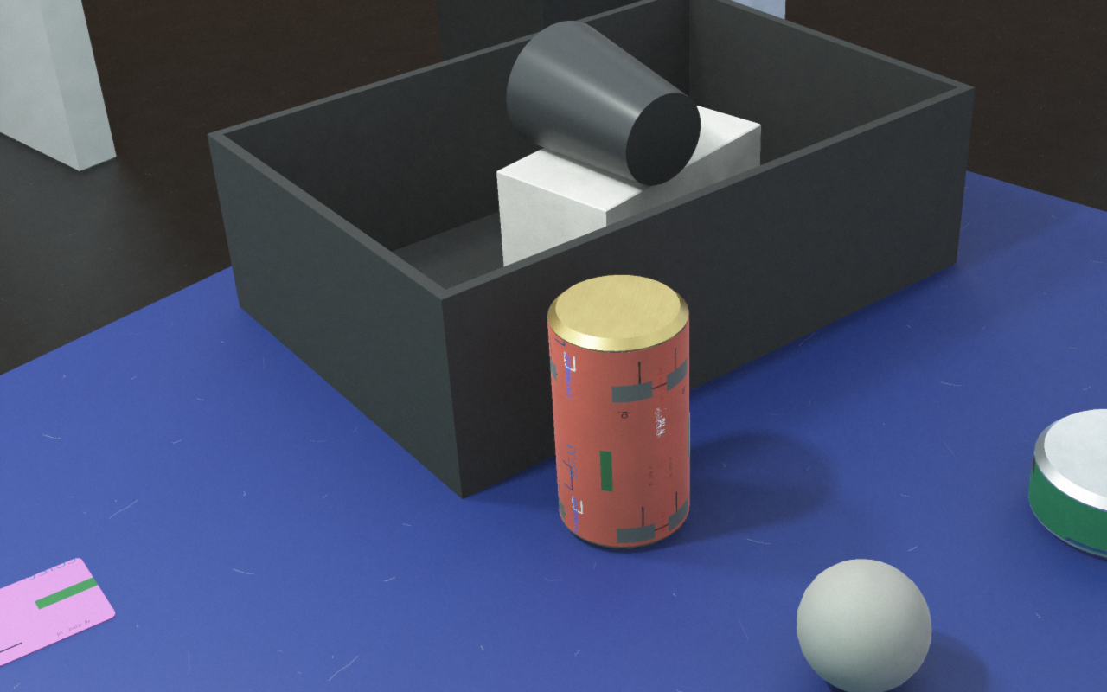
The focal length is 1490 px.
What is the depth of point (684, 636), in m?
0.679
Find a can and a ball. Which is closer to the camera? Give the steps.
Can: at (621, 409), depth ≈ 68.4 cm
Ball: at (864, 626), depth ≈ 61.1 cm
Compare the depths: 61.1 < 68.4
Closer to the camera: ball
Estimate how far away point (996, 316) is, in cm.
89.9
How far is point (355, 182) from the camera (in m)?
0.961
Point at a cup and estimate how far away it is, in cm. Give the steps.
Pixel: (600, 105)
Edge pixels: (519, 54), (680, 170)
Apparent size = √((680 − 519)² + (170 − 54)²) = 198 px
Real size ≈ 12.2 cm
Depth = focal length × real size ÷ apparent size = 1490 × 12.2 ÷ 198 = 91.8 cm
